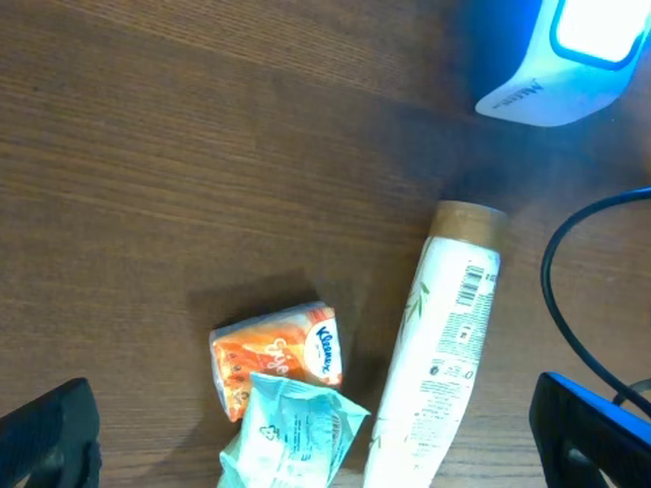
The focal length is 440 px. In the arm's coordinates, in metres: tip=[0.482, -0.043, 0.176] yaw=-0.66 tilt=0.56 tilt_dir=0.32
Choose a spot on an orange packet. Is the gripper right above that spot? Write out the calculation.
Orange packet: pixel (284, 343)
Spot straight below the gripper: (215, 298)
Error right in the picture ≈ 0.037 m
Error up in the picture ≈ -0.025 m
Picture right, in the arm's axes = (cos(yaw), sin(yaw)) = (cos(-0.66), sin(-0.66)) = (0.790, -0.613)
Picture up, in the arm's axes = (-sin(yaw), cos(yaw)) = (0.613, 0.790)
Move = error right * picture right + error up * picture up = 0.037 * (0.790, -0.613) + (-0.025) * (0.613, 0.790) = (0.014, -0.042) m
New position = tip + move = (0.482, -0.043) + (0.014, -0.042) = (0.496, -0.085) m
Distance to move = sqrt(0.014^2 + (-0.042)^2) = 0.044 m
Lined up (within 0.02 m)? 0.044 >= 0.02, so no
